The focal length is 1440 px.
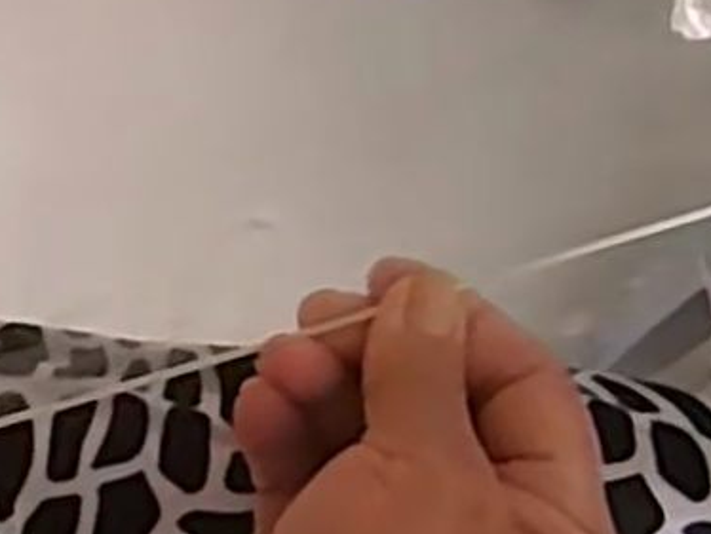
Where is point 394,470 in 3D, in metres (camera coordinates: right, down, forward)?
(0.007, 0.037, 0.266)

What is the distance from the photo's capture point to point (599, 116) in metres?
0.92

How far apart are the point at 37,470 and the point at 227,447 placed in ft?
0.14

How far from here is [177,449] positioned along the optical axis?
328mm

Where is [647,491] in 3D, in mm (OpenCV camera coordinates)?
(67, 52, 344)

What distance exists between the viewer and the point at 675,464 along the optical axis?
1.143 feet

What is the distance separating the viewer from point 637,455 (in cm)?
34.7

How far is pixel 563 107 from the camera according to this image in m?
0.92

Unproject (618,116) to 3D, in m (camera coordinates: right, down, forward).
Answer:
(0.165, -0.095, 0.920)

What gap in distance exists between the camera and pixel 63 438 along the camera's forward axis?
1.054ft

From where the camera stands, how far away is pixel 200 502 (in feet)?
1.05

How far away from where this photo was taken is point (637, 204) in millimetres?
920

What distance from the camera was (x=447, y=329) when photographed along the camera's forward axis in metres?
0.30
